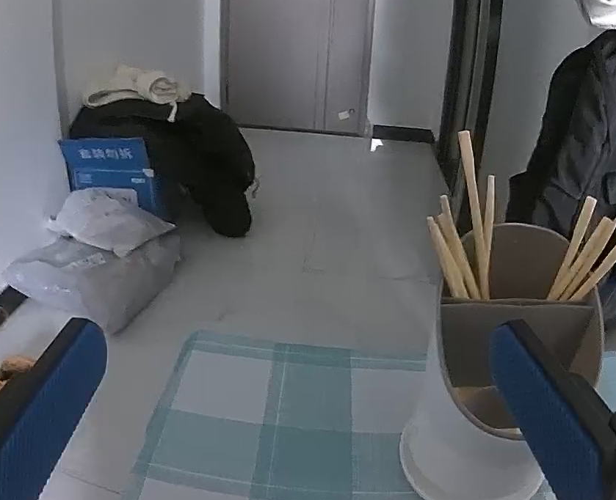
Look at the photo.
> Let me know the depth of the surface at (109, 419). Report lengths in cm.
approx. 78.8 centimeters
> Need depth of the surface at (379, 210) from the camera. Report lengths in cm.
approx. 168.7 centimeters
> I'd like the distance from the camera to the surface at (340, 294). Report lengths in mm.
approx. 1222 millimeters
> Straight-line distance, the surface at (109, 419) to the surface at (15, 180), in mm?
approx. 656 millimeters
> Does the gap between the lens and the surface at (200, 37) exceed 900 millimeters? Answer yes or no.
yes
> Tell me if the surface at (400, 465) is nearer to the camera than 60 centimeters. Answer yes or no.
yes
